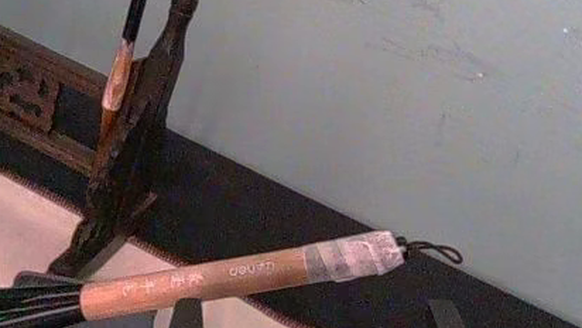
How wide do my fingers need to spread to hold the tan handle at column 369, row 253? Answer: approx. 1.3 cm
